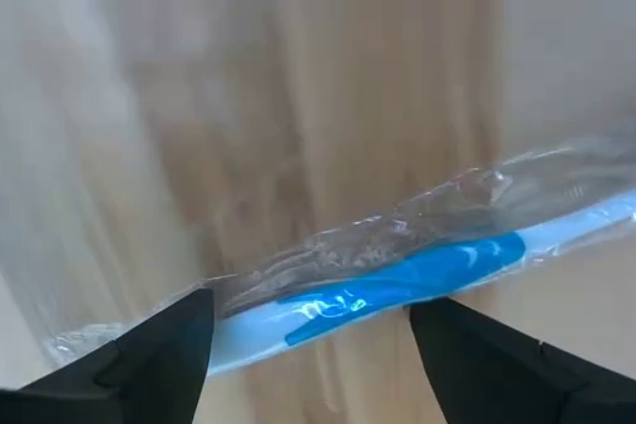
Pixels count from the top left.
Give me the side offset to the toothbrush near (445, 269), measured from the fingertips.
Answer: Right by 28 millimeters
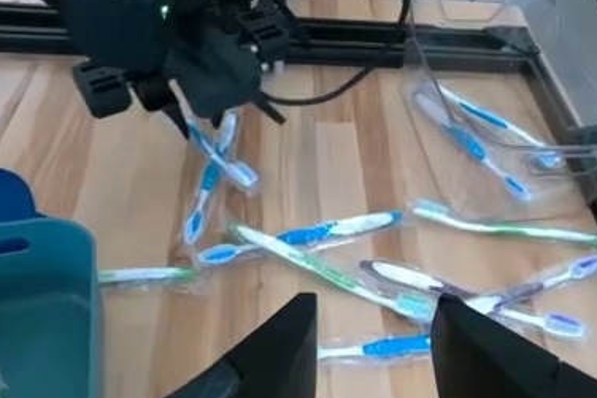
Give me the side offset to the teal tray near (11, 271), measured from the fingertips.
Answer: Left by 238 millimeters
